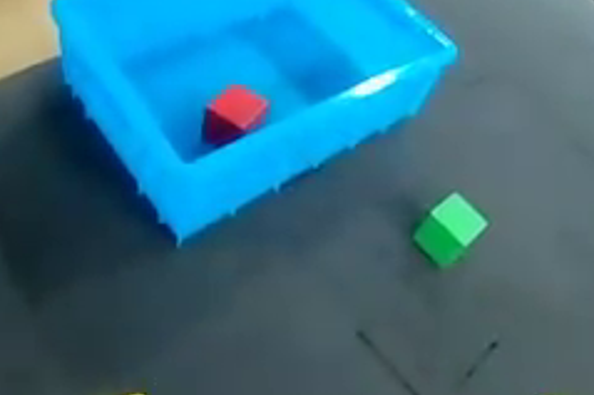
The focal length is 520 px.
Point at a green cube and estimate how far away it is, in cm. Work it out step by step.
Pixel: (451, 227)
Opposite edges: (426, 254), (473, 207)
Size in pixels = sqrt((473 - 426)^2 + (254 - 207)^2) = 66 px
Physical size ≈ 4.2 cm
Distance from the camera = focal length * physical size / size in pixels = 520 * 4.2 / 66 = 33.1 cm
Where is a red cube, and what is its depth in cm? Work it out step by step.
Pixel: (234, 110)
Opposite edges: (206, 142), (254, 94)
Size in pixels = sqrt((254 - 206)^2 + (142 - 94)^2) = 68 px
Physical size ≈ 4.2 cm
Distance from the camera = focal length * physical size / size in pixels = 520 * 4.2 / 68 = 32.1 cm
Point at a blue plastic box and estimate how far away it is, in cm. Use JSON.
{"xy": [284, 18], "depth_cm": 42.4}
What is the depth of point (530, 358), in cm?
31.1
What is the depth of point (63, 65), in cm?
30.6
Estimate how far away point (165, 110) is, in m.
0.331
